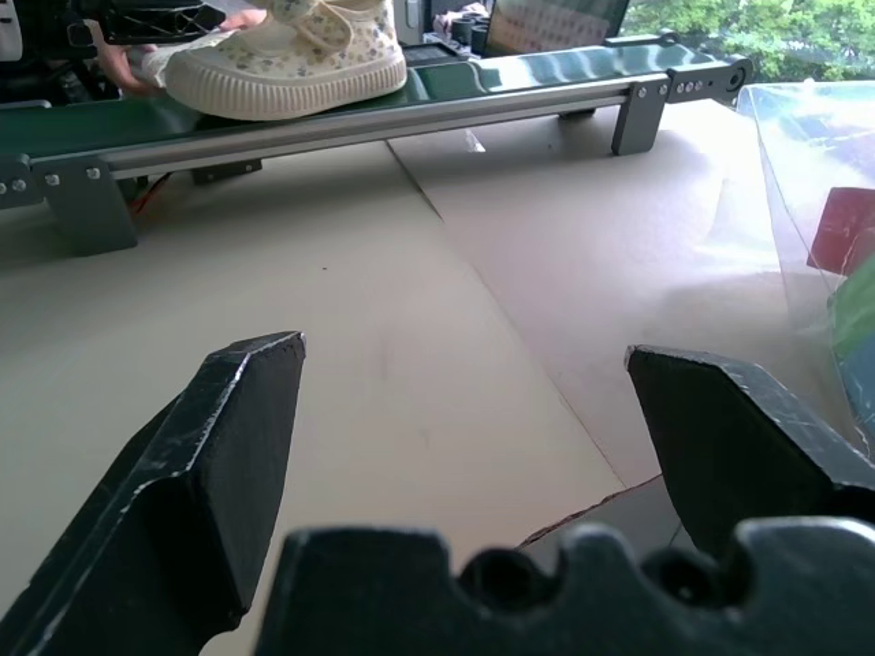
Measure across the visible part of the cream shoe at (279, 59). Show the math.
Physical span: about 17.2 cm
Opposite edges: (165, 82), (396, 36)
Span in the image = sqrt((396 - 165)^2 + (82 - 36)^2) = 236 px
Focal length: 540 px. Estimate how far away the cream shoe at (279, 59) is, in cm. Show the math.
Depth = focal length * physical span / span in the image = 540 * 17.2 / 236 = 39.4 cm
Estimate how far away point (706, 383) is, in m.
0.08
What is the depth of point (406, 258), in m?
0.37
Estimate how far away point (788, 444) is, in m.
0.06
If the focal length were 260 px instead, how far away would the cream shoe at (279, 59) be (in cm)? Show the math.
Depth = focal length * physical span / span in the image = 260 * 17.2 / 236 = 18.9 cm
